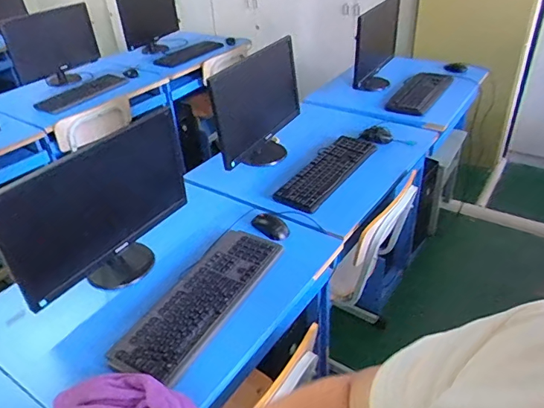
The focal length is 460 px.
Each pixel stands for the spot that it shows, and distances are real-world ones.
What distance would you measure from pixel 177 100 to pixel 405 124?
4.547ft

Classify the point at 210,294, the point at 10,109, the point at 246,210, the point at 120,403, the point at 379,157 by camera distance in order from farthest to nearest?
1. the point at 10,109
2. the point at 379,157
3. the point at 246,210
4. the point at 210,294
5. the point at 120,403

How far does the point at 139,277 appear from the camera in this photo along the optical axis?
112.1 centimetres

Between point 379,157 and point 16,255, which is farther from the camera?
point 379,157

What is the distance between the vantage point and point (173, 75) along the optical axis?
2481 mm

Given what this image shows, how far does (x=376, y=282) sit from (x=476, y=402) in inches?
72.56

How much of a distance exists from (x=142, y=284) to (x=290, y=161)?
697 mm

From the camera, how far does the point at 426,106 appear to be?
6.509 feet

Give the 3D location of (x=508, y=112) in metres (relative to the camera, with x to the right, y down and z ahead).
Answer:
(1.142, -0.440, 2.198)

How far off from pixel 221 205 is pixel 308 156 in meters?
0.422

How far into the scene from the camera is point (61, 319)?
3.321 feet

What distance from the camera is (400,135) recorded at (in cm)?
165.6

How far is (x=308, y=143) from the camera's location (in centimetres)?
166.4

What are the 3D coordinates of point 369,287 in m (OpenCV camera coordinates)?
(0.443, 0.377, 2.067)

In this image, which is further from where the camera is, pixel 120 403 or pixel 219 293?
pixel 219 293

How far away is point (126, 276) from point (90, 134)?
1.130 m

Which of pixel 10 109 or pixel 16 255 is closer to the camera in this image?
pixel 16 255

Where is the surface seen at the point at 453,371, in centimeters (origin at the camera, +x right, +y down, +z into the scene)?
(11.6, 10.7, 29.1)

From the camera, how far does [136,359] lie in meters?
0.876

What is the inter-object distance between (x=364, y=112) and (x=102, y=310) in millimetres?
1279

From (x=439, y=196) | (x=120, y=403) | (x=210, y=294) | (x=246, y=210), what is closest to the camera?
(x=120, y=403)

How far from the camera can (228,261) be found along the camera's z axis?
109.4 centimetres

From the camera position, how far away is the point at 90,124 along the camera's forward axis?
2005mm
